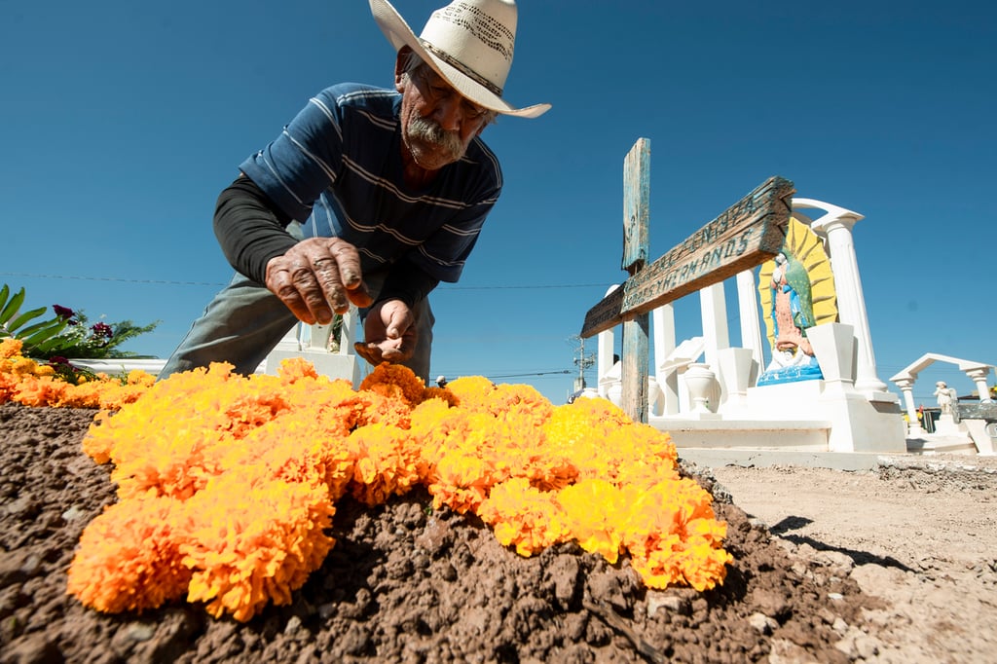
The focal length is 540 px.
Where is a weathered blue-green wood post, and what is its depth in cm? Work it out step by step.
Pixel: (634, 266)
Opposite edges: (634, 420), (638, 138)
Apparent span = √((638 − 634)² + (420 − 138)²) = 282 px
Physical span ≈ 73.5 cm
Distance = focal length × physical span ÷ apparent span = 540 × 73.5 ÷ 282 = 140.7 cm
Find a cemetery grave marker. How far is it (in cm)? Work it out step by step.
Pixel: (681, 264)
Opposite edges: (589, 336), (775, 176)
Apparent span = √((775 − 589)² + (336 − 176)²) = 245 px
Physical span ≈ 52.5 cm
Distance = focal length × physical span ÷ apparent span = 540 × 52.5 ÷ 245 = 115.7 cm
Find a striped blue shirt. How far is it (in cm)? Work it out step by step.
Pixel: (373, 187)
Opposite edges: (274, 140), (479, 231)
Apparent span = √((479 − 274)² + (231 − 140)²) = 224 px
Physical span ≈ 48.9 cm
Distance = focal length × physical span ÷ apparent span = 540 × 48.9 ÷ 224 = 117.9 cm
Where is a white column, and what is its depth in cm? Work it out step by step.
Pixel: (850, 292)
Opposite edges: (834, 214), (870, 389)
Apparent span = √((870 − 834)² + (389 − 214)²) = 179 px
Physical span ≈ 120.6 cm
Distance = focal length × physical span ÷ apparent span = 540 × 120.6 ÷ 179 = 363.8 cm
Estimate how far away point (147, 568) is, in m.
0.573
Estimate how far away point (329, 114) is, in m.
1.062
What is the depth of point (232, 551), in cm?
57.8
